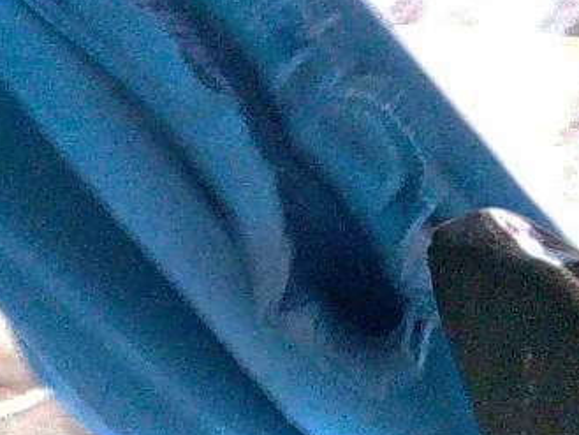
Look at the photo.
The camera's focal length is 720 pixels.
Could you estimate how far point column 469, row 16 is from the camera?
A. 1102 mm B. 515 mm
A. 1102 mm
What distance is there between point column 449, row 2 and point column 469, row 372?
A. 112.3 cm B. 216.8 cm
A. 112.3 cm
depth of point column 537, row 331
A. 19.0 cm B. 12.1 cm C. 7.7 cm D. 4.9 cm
C. 7.7 cm
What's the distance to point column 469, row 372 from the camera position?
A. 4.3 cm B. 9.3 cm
B. 9.3 cm
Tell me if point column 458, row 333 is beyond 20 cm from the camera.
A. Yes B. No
B. No
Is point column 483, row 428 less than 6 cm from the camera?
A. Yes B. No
B. No
